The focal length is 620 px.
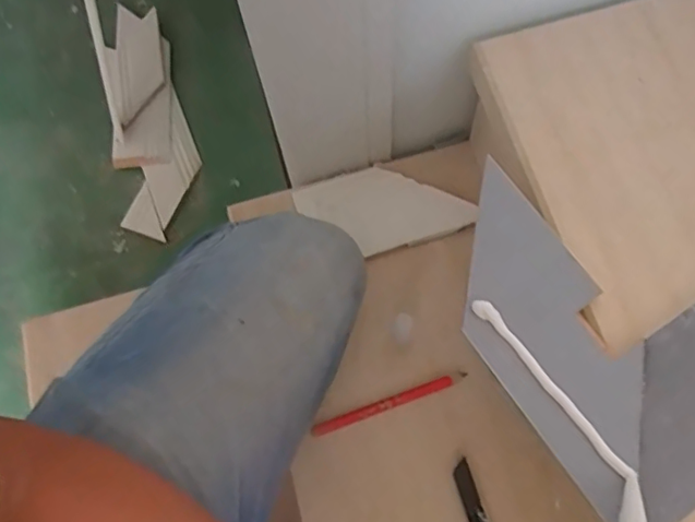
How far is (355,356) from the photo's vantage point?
2.050ft

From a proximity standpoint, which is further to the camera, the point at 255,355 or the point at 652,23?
the point at 652,23

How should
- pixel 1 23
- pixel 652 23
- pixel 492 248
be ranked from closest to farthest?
1. pixel 492 248
2. pixel 652 23
3. pixel 1 23

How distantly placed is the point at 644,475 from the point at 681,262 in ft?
0.520

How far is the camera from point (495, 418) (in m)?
0.599

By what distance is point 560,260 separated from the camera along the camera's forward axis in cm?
46.2

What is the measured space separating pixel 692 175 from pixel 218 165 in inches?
30.33

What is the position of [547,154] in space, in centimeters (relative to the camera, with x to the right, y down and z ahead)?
(15.7, -8.4, 49.0)

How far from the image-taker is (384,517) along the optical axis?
582 mm

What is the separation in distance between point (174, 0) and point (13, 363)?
0.702 meters

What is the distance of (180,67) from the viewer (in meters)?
1.148

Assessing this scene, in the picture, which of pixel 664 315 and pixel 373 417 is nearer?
pixel 664 315

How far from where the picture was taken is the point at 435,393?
0.604 metres

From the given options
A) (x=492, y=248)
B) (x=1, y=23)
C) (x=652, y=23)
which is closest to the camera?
(x=492, y=248)

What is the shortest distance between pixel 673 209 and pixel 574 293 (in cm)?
10.7

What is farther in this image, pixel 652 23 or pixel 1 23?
pixel 1 23

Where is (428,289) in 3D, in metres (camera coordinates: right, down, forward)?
(0.082, 0.030, 0.636)

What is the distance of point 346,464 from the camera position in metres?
0.587

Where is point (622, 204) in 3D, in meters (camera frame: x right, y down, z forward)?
(0.211, -0.043, 0.478)

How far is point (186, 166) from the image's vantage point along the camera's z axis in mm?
1093

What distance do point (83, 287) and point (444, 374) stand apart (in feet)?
2.234

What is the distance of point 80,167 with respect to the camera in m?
1.104

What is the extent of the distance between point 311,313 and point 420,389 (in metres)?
0.171
